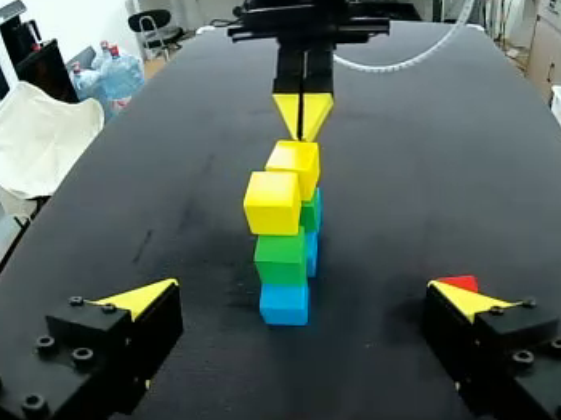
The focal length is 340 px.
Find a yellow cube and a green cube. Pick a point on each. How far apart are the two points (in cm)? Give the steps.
Yellow cube: pixel (273, 191), depth: about 21.0 cm
Green cube: pixel (279, 255), depth: about 20.7 cm
Difference in the image plane: about 4.1 cm
Depth difference = 21.0 - 20.7 = 0.3 cm
Straight-line distance = sqrt(difference in the image plane^2 + depth difference^2) = sqrt(4.1^2 + 0.3^2) = 4.1 cm
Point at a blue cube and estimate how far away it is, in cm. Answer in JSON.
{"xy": [282, 303], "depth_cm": 21.0}
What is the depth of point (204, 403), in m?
0.182
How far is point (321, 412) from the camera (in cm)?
17.5
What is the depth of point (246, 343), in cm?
21.8
